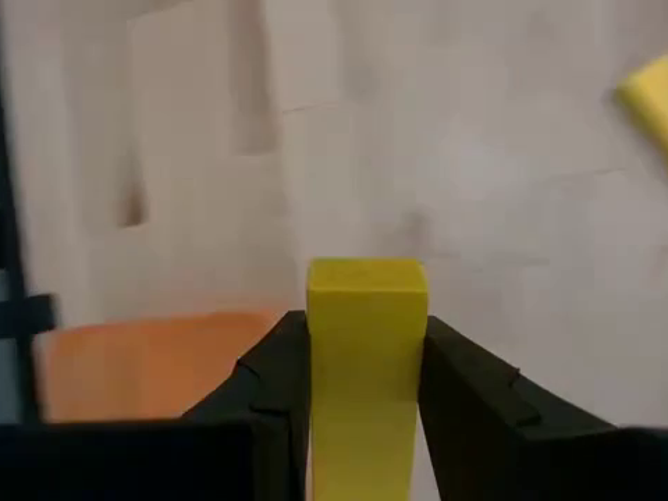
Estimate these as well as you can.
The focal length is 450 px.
Question: i need the depth for the yellow block at (365, 354)
Reply in plain English.
Answer: Roughly 91 millimeters from the viewpoint.

Question: What's the distance to the spot at (657, 141) from the camera position? Reply in plain English.
Answer: Approximately 237 millimeters.

Question: Estimate how far from the lens the spot at (624, 106) is. Reply in plain English.
Answer: That's 240 millimeters.

Question: Estimate the distance from the camera to the spot at (169, 237). Reply in plain English.
Answer: That's 280 millimeters.

Question: In this picture, how far from the camera is the spot at (411, 107)? Reply in plain English.
Answer: Looks like 257 millimeters.

